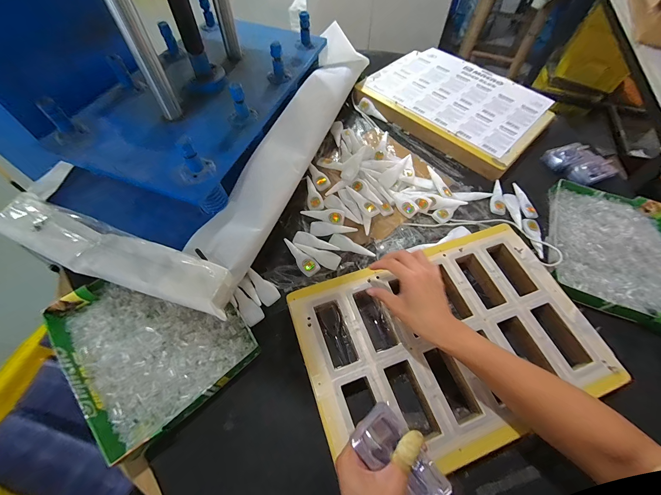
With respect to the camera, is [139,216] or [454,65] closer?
[139,216]

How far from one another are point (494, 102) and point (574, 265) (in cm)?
44.0

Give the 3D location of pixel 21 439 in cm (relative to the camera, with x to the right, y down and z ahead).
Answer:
(-59.2, 36.7, 54.4)

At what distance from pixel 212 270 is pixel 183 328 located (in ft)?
0.36

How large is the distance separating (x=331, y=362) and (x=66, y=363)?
36.2 cm

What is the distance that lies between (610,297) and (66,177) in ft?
3.11

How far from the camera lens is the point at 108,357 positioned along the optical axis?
1.309 ft

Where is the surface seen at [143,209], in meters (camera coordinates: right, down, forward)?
(-0.295, -0.060, 0.448)

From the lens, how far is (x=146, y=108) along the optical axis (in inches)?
18.68

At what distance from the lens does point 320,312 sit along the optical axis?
0.43m

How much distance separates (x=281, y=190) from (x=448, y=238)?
31.6 centimetres

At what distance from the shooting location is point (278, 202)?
1.575ft

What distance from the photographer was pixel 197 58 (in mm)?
482

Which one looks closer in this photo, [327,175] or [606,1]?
[327,175]

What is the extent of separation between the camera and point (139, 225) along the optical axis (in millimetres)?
426

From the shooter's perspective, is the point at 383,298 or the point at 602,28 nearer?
the point at 383,298

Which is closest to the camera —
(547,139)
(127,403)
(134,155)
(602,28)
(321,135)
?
(127,403)

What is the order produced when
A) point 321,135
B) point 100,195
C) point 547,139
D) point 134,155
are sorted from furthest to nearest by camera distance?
point 547,139 → point 321,135 → point 100,195 → point 134,155

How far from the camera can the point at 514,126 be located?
0.66 m

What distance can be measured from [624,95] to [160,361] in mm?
2642

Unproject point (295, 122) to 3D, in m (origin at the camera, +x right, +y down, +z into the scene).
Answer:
(-0.065, -0.235, 0.535)

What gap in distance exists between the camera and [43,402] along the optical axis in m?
0.58

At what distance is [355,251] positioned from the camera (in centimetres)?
50.6
